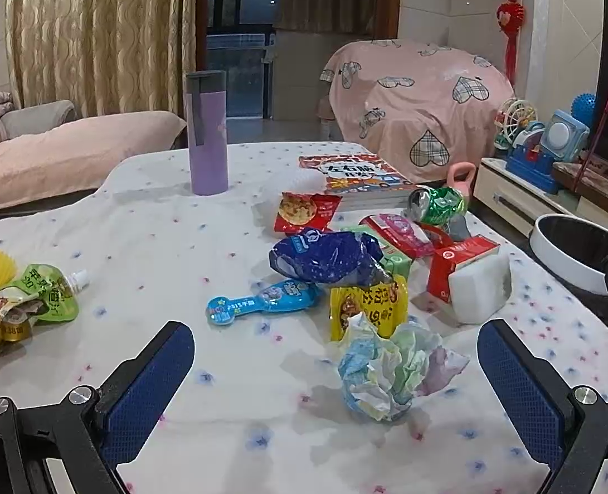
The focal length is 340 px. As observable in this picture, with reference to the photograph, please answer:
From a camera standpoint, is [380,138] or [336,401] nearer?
[336,401]

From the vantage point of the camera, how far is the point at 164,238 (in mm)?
421

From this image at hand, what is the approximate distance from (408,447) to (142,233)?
1.301 feet

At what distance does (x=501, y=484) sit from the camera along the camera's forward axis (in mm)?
157

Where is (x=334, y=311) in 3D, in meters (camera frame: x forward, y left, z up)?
(0.289, -0.025, -0.055)

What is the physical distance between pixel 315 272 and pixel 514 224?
1299 mm

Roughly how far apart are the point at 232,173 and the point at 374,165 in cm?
26.4

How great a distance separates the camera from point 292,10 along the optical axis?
120.44 inches

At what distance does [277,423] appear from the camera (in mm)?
215

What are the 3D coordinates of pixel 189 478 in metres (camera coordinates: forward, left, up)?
(0.172, 0.074, -0.145)

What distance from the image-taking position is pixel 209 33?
3.183 metres

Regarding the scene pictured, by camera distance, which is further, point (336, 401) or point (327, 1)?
point (327, 1)

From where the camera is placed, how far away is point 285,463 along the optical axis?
188mm

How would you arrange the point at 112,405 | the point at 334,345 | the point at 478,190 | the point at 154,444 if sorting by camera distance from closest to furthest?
the point at 112,405 < the point at 154,444 < the point at 334,345 < the point at 478,190

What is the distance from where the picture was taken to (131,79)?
193.1cm

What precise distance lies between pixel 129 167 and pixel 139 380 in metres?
0.687

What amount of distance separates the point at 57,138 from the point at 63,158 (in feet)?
1.339

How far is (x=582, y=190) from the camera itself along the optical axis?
894mm

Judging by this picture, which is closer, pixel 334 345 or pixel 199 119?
pixel 334 345

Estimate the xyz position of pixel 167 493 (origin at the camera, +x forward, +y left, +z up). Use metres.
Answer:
(0.160, 0.087, -0.152)

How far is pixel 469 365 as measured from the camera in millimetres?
257

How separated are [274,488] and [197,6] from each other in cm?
260.3

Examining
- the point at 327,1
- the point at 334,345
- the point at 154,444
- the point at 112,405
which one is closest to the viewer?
the point at 112,405
